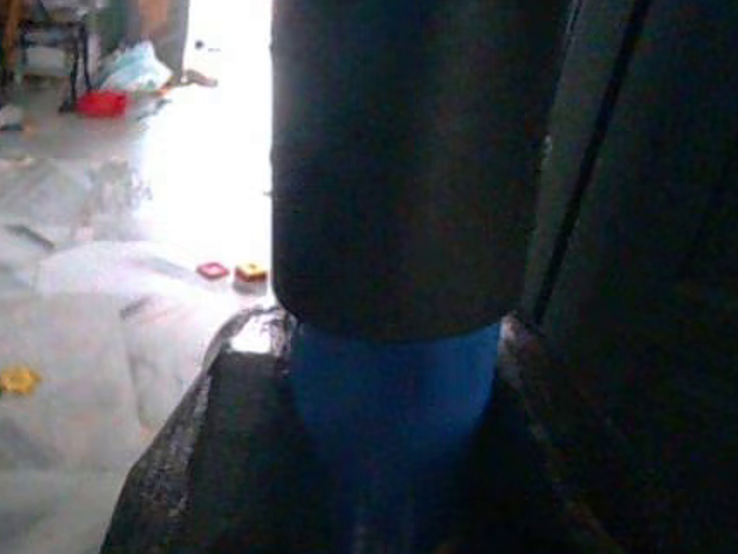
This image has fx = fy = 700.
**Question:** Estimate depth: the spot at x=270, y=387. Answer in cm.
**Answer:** Close to 7.4 cm.

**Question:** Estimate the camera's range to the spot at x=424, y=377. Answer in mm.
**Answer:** The camera is 66 mm from the spot at x=424, y=377.

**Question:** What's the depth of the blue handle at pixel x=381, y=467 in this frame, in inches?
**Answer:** The blue handle at pixel x=381, y=467 sits about 2.6 in away.

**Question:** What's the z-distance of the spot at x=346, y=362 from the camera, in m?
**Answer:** I'd estimate 0.064 m.

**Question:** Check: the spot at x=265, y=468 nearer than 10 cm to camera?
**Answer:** Yes.

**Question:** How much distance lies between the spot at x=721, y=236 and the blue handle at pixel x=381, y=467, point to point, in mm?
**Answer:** Looks like 764 mm.

